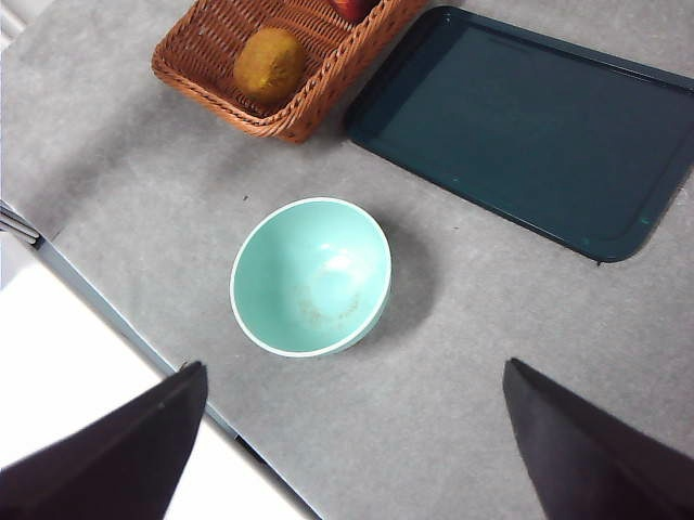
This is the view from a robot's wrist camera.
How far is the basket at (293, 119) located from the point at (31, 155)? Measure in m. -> roughly 0.363 m
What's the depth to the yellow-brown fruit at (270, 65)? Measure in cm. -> Its depth is about 45.9 cm.
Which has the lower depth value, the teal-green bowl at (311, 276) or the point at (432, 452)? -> The point at (432, 452).
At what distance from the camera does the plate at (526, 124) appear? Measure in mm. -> Around 400 mm.
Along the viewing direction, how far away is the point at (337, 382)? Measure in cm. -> About 36.6 cm.
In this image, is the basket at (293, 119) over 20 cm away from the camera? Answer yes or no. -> Yes.
